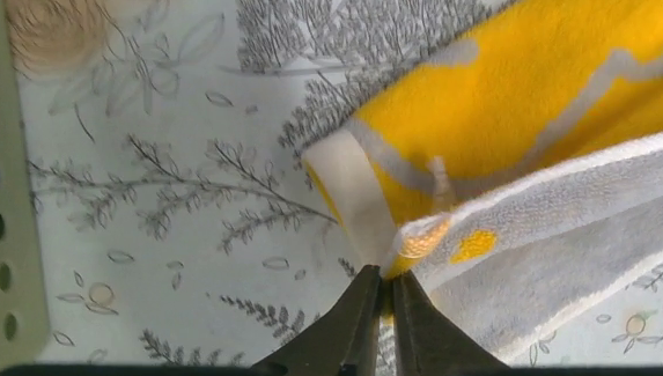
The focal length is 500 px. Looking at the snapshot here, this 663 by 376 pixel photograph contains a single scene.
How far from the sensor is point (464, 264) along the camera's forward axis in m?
0.173

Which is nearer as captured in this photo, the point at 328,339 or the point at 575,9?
the point at 328,339

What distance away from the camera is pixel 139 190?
0.175 metres

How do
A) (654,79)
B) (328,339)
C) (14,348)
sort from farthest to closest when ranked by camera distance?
1. (654,79)
2. (14,348)
3. (328,339)

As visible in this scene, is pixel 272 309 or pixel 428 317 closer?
pixel 428 317

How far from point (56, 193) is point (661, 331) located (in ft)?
0.751

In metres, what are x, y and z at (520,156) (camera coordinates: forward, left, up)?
(0.175, -0.069, 0.011)

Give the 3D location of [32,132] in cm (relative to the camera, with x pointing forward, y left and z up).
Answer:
(17.4, 9.5, 1.8)

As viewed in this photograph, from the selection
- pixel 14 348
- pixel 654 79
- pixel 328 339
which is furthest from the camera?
pixel 654 79

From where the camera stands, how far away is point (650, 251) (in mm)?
177

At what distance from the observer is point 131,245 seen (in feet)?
0.575

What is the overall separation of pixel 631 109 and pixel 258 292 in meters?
0.151

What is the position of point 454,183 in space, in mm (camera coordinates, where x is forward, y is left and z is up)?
(174, -44, 2)

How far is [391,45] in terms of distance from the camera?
0.177m

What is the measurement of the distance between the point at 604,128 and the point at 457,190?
0.197 feet

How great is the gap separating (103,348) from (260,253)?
6.1cm

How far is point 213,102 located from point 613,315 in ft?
0.557

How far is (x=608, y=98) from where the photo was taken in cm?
17.3

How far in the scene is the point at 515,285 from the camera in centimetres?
17.6

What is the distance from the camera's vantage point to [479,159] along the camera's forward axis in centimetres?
17.5

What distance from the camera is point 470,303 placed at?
0.176 metres

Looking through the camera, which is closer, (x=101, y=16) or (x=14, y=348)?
(x=14, y=348)

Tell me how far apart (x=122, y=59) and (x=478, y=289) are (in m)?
0.145
